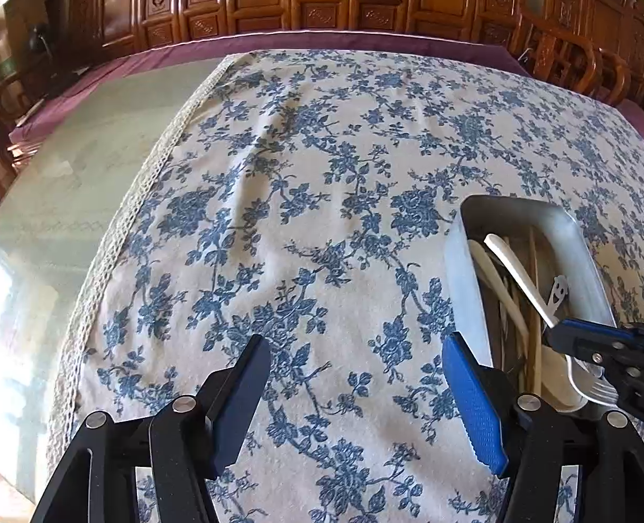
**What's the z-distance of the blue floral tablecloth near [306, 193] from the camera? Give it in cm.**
32.5 cm from the camera.

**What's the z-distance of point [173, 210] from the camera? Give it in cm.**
31.8 cm from the camera.

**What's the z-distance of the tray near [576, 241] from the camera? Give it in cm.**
22.4 cm from the camera.

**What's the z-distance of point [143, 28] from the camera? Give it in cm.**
101.4 cm from the camera.

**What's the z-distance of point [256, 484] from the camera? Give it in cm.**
17.8 cm from the camera.

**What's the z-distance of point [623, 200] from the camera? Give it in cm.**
32.3 cm from the camera.

